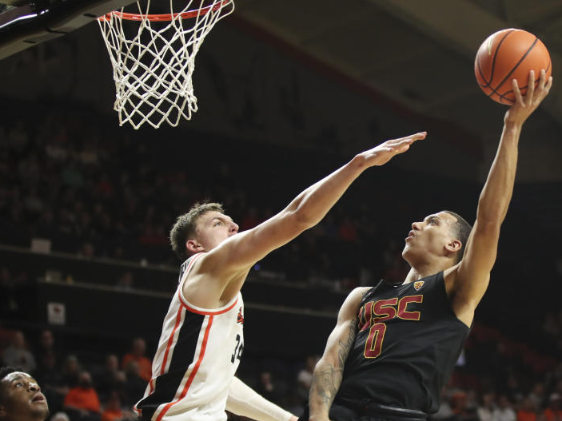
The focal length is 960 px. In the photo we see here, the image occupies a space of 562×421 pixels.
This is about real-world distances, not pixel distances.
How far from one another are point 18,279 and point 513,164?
900cm

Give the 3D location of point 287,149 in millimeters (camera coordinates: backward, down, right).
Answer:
(-20263, -1277, 135)

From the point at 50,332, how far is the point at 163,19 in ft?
20.5

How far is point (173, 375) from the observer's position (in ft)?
12.4

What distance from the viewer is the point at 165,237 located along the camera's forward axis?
47.8 ft

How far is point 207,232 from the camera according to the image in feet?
14.0

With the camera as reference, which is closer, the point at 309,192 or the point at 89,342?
the point at 309,192

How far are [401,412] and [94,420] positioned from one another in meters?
6.18

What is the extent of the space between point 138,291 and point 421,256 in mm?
8416

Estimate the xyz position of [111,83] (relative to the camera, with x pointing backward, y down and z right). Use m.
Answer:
(-18.71, -2.46, -3.27)

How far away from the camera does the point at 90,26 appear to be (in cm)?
1848

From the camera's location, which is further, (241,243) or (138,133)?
(138,133)

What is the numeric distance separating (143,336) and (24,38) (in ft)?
27.8

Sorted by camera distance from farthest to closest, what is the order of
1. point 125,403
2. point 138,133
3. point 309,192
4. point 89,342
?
1. point 138,133
2. point 89,342
3. point 125,403
4. point 309,192

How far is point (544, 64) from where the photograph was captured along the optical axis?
3880 mm

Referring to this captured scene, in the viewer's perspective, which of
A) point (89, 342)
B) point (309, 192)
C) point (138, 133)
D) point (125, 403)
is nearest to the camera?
point (309, 192)

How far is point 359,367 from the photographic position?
389cm

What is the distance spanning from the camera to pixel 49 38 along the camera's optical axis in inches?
150

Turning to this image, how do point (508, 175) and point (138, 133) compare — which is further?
point (138, 133)

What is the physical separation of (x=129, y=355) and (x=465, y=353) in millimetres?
6225

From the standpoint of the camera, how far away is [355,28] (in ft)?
59.1

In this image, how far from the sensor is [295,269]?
15093 millimetres

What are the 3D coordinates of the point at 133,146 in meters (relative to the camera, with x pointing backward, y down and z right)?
(-17.17, -1.13, -2.61)
